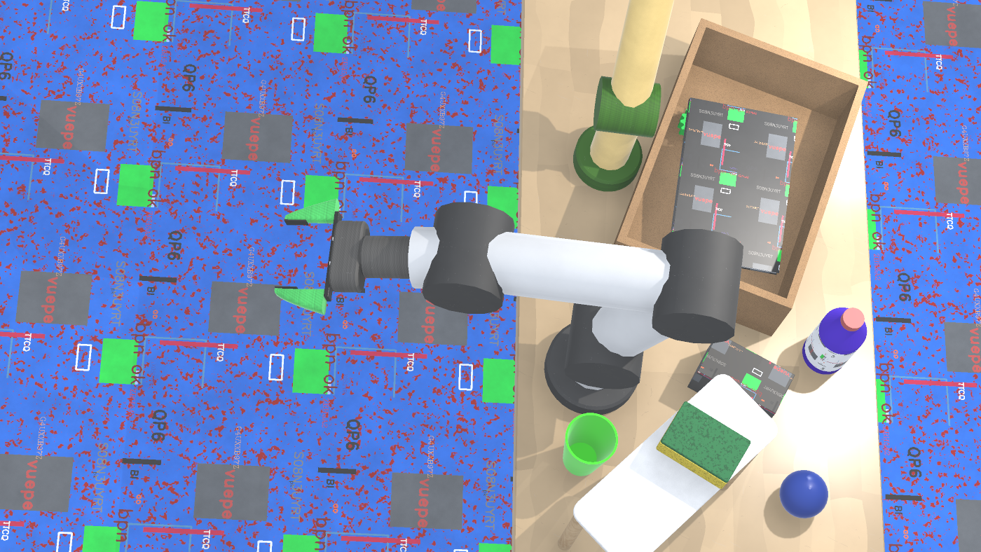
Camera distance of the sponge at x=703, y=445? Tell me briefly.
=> Somewhere near 2.39 m.
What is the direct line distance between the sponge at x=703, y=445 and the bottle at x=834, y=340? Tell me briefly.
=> roughly 0.34 m
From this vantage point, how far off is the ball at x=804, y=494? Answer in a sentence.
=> The depth is 2.61 m.
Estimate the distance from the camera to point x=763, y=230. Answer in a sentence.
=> The camera is 2.75 m from point x=763, y=230.
